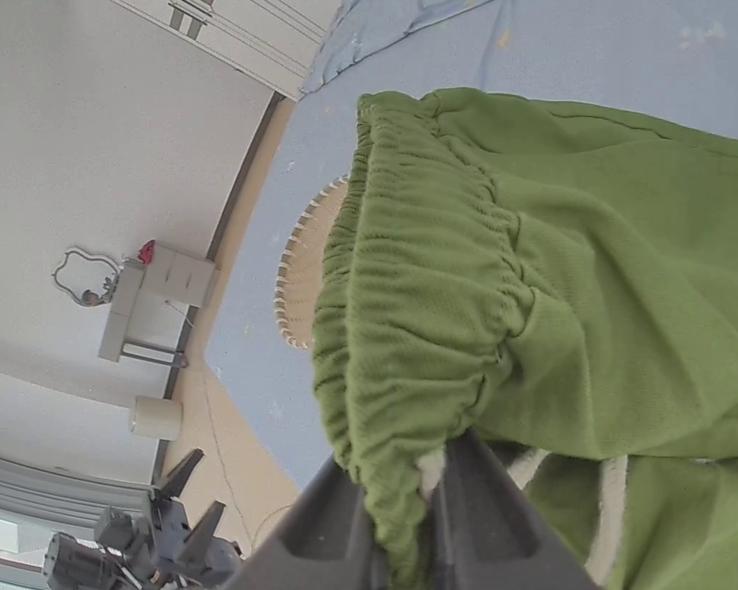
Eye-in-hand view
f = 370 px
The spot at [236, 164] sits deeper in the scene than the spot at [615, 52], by 279.5 cm.
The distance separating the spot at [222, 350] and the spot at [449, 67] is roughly 91.6 cm.
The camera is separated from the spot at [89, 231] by 259.2 cm.
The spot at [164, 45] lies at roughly 235.2 cm from the camera.
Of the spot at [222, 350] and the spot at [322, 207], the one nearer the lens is the spot at [322, 207].
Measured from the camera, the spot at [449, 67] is 55.8 cm away.
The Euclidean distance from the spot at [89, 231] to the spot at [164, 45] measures 160.1 cm.
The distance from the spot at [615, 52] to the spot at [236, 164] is 328.0 cm.
